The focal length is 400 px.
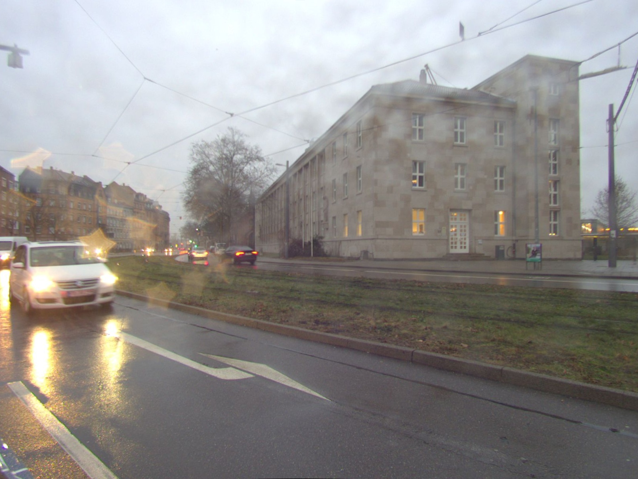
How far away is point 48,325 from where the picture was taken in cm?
849

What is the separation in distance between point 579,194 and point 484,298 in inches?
1098

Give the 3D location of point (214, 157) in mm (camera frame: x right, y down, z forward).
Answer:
(-15359, -11679, 57698)

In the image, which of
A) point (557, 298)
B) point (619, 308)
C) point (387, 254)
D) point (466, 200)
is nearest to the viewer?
point (619, 308)

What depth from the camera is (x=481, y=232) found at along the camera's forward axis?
1247 inches

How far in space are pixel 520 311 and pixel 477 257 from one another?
22980mm

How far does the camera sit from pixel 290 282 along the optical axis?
15194 mm

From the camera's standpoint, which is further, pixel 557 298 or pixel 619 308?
pixel 557 298

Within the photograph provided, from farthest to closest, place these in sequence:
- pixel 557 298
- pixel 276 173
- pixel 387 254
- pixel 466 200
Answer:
pixel 276 173 → pixel 466 200 → pixel 387 254 → pixel 557 298

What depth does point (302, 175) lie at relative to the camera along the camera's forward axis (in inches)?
1993

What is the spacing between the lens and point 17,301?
9.26 metres

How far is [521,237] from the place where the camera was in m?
31.8

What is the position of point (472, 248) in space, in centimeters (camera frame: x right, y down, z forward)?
(1193, 66, 3155)

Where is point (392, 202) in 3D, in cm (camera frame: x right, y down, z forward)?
(543, -262, 2963)

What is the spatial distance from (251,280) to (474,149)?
23.0 meters

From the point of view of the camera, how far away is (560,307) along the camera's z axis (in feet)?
28.6

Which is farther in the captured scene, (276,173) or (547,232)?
(276,173)

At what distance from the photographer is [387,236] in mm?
29440

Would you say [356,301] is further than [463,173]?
No

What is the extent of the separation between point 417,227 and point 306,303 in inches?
1067

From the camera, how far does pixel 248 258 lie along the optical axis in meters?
29.2

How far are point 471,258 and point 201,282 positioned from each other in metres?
21.1

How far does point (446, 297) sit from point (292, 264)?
19.6 meters
